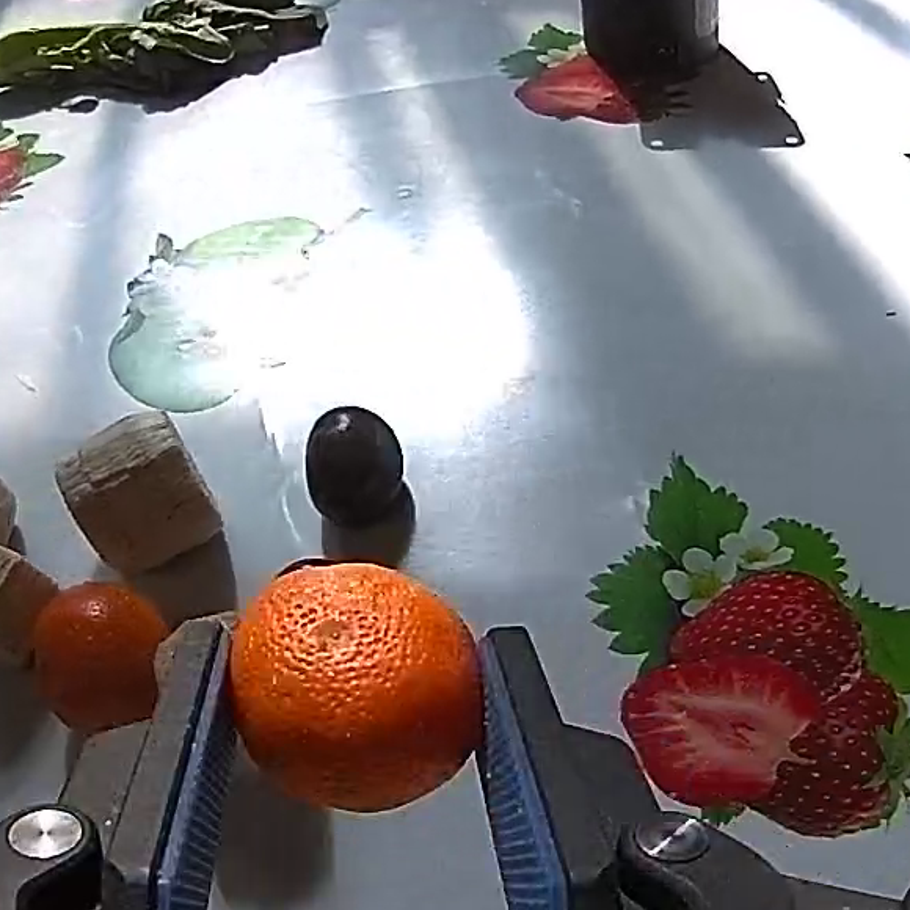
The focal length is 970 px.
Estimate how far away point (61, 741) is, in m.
0.198
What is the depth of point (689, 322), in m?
0.250
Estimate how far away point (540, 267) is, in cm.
27.8
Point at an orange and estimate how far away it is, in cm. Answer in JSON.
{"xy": [355, 672], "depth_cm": 10.2}
